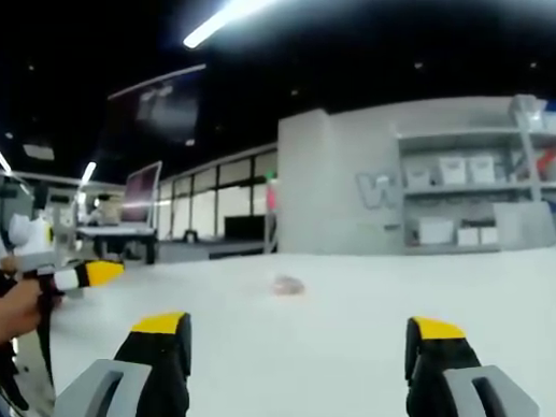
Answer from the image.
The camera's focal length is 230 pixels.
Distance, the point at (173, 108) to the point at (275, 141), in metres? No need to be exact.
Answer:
approximately 3.29 m
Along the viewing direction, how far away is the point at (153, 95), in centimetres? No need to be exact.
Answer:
approximately 76 cm
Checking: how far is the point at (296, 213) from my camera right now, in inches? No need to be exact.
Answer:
approximately 119 in
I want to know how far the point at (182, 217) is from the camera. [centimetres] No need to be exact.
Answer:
approximately 530 cm
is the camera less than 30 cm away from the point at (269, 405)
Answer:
yes
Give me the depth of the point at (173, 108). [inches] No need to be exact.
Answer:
approximately 29 in
